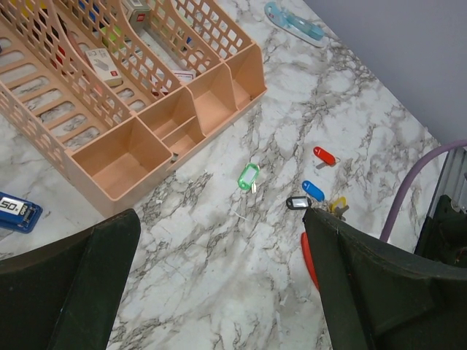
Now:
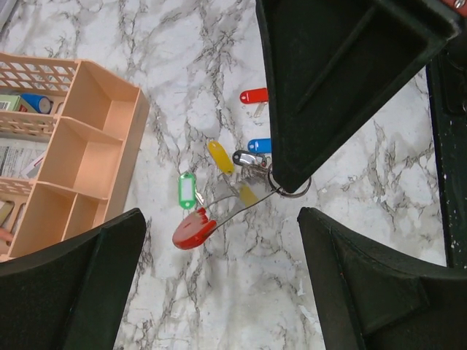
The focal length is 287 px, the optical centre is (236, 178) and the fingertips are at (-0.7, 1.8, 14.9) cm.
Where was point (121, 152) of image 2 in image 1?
[231, 116]
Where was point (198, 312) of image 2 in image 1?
[206, 264]
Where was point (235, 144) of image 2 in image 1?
[295, 173]
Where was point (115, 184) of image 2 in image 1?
[214, 132]
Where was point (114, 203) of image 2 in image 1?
[201, 143]
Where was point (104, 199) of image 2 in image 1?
[203, 135]
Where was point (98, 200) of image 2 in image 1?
[199, 132]
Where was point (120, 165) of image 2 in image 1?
[225, 123]
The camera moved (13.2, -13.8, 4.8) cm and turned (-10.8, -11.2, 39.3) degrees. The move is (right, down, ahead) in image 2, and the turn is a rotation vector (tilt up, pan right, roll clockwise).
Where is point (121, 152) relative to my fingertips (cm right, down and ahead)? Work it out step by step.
Match in image 1: (231, 116)
Lens distortion: small
With the camera's turn undone = (231, 116) rotated by (10.8, 11.2, -39.3) degrees = (225, 60)
Parallax in x = 225 - 121 = 104 px
Pixels from centre = 225 - 236 = -11 px
Depth = (focal length × move right - pixels from centre × move ahead) / parallax = (287 × 13.2 - (-11) × 4.8) / 104 = (3788.4 - (-52.8)) / 104 = 3841.2 / 104 = 36.9 cm
Right of the camera = (x - centre x) × depth / focal length = (121 - 236) × 36.9 / 287 = -14.8 cm
Down from the camera = (y - centre y) × depth / focal length = (152 - 178) × 36.9 / 287 = -3.3 cm
Offset = (right, down, depth) - fingertips = (-14.8, -3.3, 36.9) - (-0.7, 1.8, 14.9) = (-14.1, -5.1, 22.0) cm
Between the fingers? no
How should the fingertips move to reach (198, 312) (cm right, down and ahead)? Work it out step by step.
Match in image 1: (206, 264)
Lens distortion: small
With the camera's turn undone = (206, 264) rotated by (10.8, 11.2, -39.3) degrees = (301, 193)
Parallax in y = 193 - 312 = -119 px
Pixels from centre = 193 - 178 = 15 px
Depth = (focal length × move down - pixels from centre × move ahead) / parallax = (287 × (-13.8) - 15 × 4.8) / (-119) = (-3960.6 - 72) / (-119) = -4032.6 / (-119) = 33.9 cm
Right of the camera = (x - centre x) × depth / focal length = (198 - 236) × 33.9 / 287 = -4.5 cm
Down from the camera = (y - centre y) × depth / focal length = (312 - 178) × 33.9 / 287 = 15.8 cm
Offset = (right, down, depth) - fingertips = (-4.5, 15.8, 33.9) - (-0.7, 1.8, 14.9) = (-3.8, 14.0, 19.0) cm
Between the fingers? no
